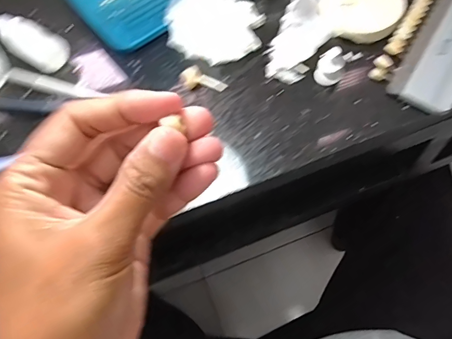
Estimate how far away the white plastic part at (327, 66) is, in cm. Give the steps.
Edge pixels: (331, 48), (331, 86)
Real span ≈ 3.0 cm
Apparent span = 86 − 48 = 38 px
Focal length ≈ 380 px
Depth = focal length × real span / apparent span = 380 × 3.0 / 38 = 30.0 cm
